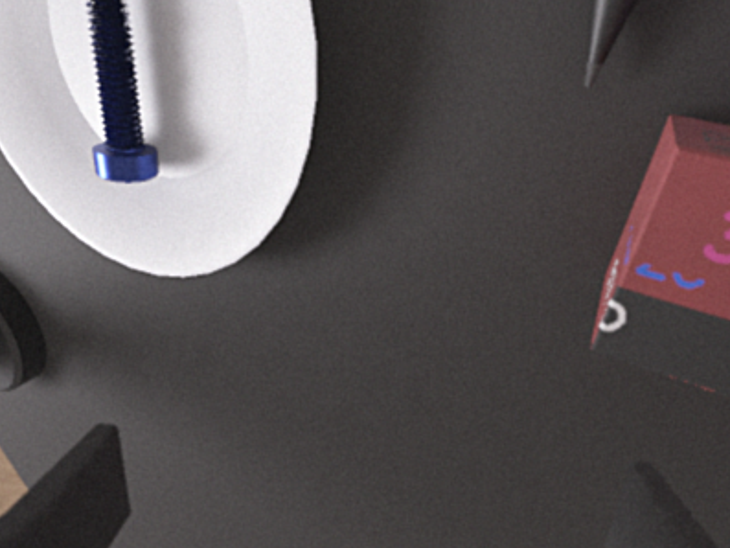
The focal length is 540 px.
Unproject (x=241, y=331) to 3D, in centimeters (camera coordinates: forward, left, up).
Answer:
(26.4, 6.0, -3.0)

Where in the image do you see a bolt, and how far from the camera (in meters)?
(114, 72), 0.213 meters

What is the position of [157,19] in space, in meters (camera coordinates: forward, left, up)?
(0.216, 0.079, 0.095)

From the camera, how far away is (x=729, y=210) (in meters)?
0.11

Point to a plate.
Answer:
(182, 11)

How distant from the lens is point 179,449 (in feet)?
1.07

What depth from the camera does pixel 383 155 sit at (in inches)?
7.80

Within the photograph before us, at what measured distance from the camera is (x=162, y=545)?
384mm

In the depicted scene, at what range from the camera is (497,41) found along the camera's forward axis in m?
0.17

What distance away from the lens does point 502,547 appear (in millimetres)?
240

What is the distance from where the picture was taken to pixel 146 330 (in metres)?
0.30

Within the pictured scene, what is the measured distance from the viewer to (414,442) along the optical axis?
9.48 inches
